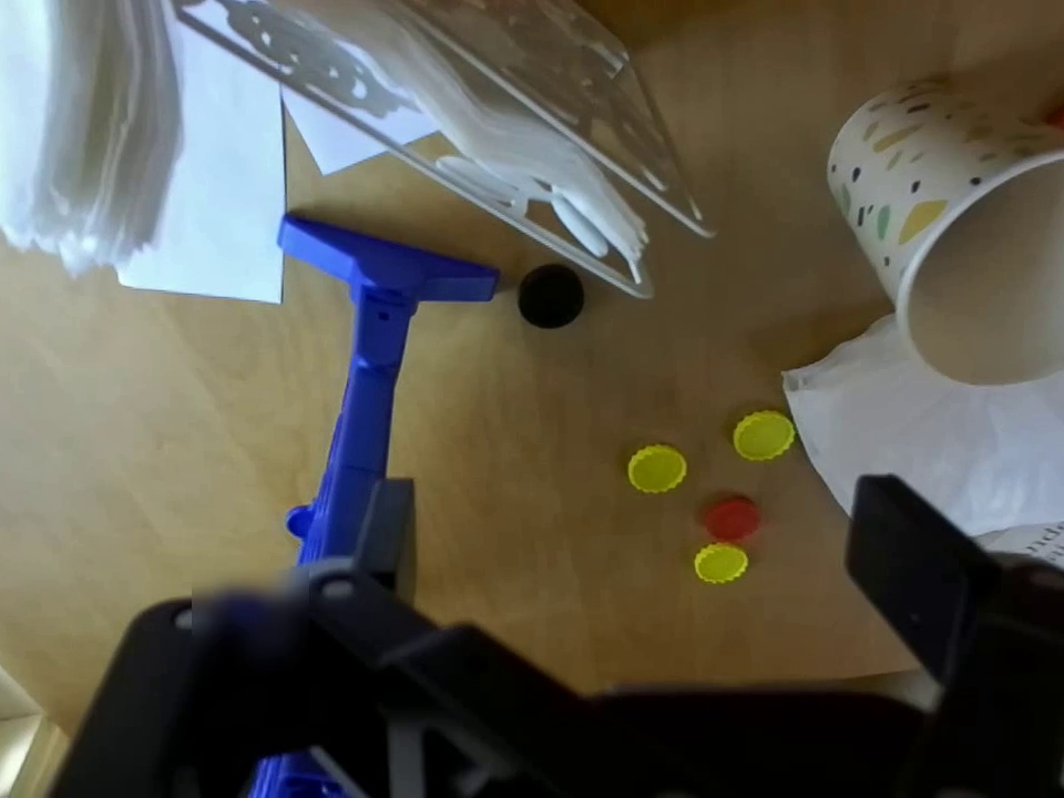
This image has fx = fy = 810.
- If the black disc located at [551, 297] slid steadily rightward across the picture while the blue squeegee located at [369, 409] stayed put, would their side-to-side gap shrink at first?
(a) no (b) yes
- (a)
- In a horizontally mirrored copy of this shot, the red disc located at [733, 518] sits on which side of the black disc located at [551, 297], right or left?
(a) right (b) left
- (b)
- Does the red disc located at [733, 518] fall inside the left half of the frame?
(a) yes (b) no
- (b)
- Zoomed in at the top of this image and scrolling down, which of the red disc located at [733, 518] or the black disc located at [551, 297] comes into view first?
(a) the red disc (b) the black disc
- (b)
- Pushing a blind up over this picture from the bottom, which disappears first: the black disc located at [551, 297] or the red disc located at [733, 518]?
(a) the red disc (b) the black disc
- (a)
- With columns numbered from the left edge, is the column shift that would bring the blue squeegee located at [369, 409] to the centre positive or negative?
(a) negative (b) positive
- (b)
